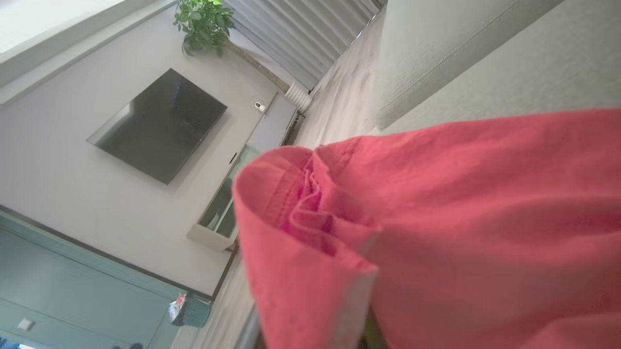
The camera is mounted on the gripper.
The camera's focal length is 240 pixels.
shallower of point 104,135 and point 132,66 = point 104,135
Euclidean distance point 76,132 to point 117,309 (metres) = 1.6
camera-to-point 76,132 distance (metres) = 2.0
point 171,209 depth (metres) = 2.2
